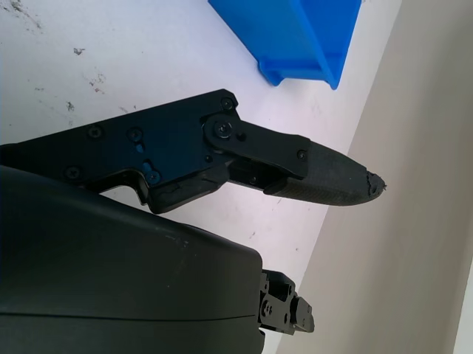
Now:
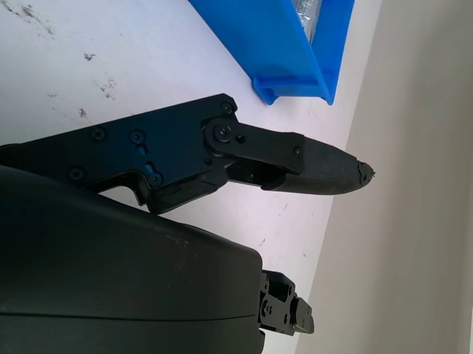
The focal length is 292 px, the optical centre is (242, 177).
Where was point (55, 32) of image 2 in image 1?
[43, 27]
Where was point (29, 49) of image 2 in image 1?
[16, 44]
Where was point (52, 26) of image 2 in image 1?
[41, 20]
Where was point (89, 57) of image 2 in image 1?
[79, 52]
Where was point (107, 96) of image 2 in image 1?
[96, 90]
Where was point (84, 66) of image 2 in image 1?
[73, 60]
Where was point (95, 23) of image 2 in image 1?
[86, 18]
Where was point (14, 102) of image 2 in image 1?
[1, 95]
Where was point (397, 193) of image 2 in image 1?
[397, 195]
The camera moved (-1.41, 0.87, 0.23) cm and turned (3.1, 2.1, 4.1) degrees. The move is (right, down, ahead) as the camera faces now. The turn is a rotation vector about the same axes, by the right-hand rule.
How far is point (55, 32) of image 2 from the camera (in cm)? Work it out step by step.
In image 1: (43, 27)
Lens distortion: small
Without the rotation = (43, 27) rotated by (-3.1, -2.1, -4.1) degrees = (22, 58)
Parallax in x = 22 - 55 = -33 px
Pixels from centre = 22 - 242 = -220 px
Depth = (focal length * move right - pixels from centre * move ahead) / parallax = (292 * (-1.41) - (-220) * 0.23) / (-33) = (-411.72 - (-50.6)) / (-33) = -361.12 / (-33) = 10.9 cm
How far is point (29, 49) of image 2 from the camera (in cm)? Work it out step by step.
In image 1: (16, 44)
Lens distortion: small
Without the rotation = (16, 44) rotated by (-3.1, -2.1, -4.1) degrees = (-5, 76)
Parallax in x = -5 - 29 = -34 px
Pixels from centre = -5 - 242 = -247 px
Depth = (focal length * move right - pixels from centre * move ahead) / parallax = (292 * (-1.41) - (-247) * 0.23) / (-34) = (-411.72 - (-56.81)) / (-34) = -354.91 / (-34) = 10.4 cm
